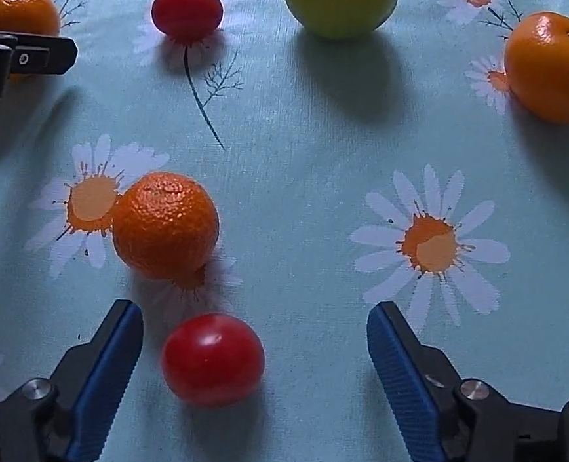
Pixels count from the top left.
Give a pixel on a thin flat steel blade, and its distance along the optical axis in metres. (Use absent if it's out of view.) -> absent
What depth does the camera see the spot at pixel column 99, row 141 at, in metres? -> 0.163 m
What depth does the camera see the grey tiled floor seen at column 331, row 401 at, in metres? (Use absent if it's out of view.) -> absent
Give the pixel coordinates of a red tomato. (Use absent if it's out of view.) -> column 212, row 367
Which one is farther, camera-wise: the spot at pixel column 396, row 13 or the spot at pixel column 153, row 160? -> the spot at pixel column 396, row 13
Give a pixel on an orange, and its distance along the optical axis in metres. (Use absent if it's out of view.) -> column 558, row 67, 0.133 m
